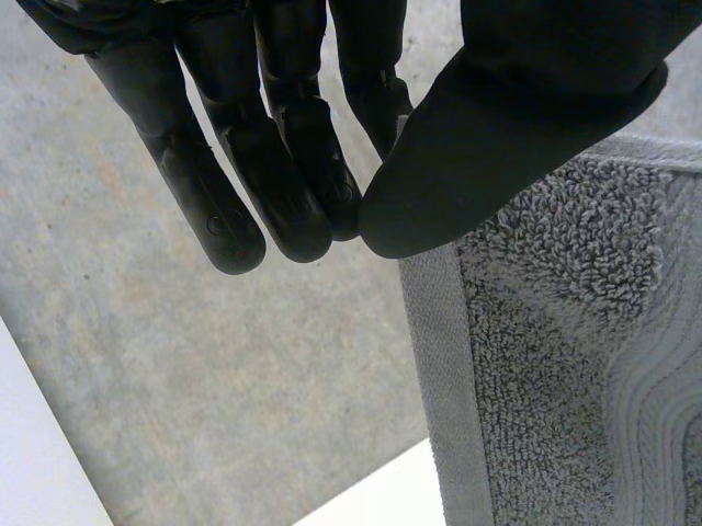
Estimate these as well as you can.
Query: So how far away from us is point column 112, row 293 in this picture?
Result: About 24.9 inches
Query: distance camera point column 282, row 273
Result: About 26.2 inches
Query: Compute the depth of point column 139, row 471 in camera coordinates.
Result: About 24.2 inches
